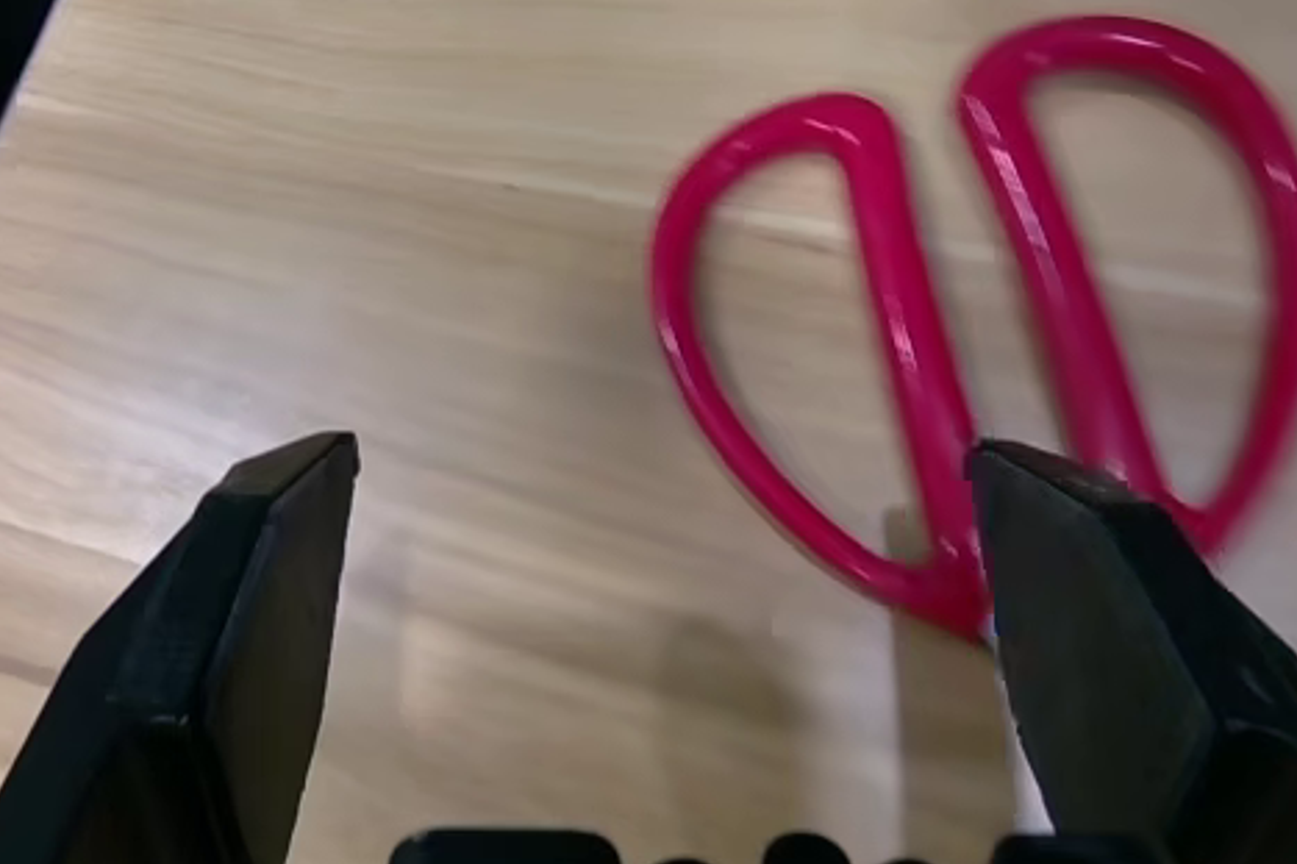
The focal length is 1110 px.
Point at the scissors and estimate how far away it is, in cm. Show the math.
Location: (845, 129)
Endpoints: (1090, 18), (1254, 505)
Span in pixels = √((1254 − 1090)² + (505 − 18)²) = 514 px
True span ≈ 7.4 cm
Distance from the camera = focal length × true span / span in pixels = 1110 × 7.4 / 514 = 16.0 cm
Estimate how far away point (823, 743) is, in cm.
14.6
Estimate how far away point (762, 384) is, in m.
0.162
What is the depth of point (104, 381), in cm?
18.9
